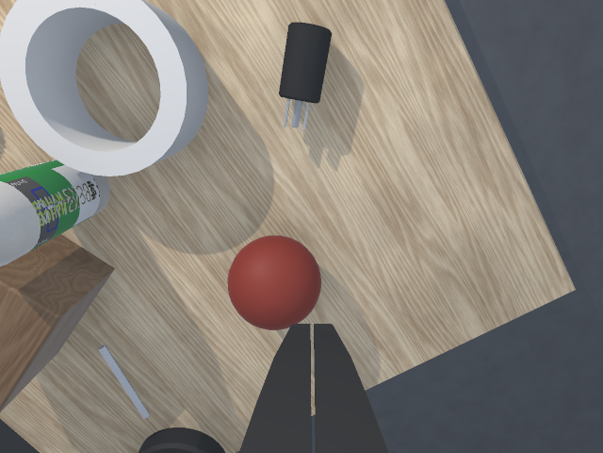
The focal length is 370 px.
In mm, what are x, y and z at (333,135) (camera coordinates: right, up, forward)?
(22, 65, 264)

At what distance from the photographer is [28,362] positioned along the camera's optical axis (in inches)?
9.74

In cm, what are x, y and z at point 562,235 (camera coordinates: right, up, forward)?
(71.5, -2.4, 101.5)

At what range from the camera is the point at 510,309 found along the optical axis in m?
0.308

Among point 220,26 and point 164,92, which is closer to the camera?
point 164,92

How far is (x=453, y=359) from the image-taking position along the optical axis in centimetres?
115.8

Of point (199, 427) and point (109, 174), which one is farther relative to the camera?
point (199, 427)

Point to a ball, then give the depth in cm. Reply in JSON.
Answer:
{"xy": [274, 282], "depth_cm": 23.3}

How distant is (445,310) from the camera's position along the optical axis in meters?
0.310

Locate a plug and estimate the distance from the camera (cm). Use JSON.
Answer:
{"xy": [303, 67], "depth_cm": 22.2}

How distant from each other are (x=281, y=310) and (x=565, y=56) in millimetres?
998

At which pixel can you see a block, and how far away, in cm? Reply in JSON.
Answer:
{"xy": [42, 308], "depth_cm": 23.3}

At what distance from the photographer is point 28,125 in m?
0.218

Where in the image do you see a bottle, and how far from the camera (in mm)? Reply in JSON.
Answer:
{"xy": [45, 205], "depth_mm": 213}

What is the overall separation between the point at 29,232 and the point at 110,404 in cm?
22.6

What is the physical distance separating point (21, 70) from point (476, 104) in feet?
0.923

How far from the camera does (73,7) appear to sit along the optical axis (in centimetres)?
19.7

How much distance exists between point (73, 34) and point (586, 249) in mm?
1238

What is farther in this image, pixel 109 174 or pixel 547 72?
pixel 547 72

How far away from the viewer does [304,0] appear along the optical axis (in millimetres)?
236

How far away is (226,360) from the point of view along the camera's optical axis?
0.332 m
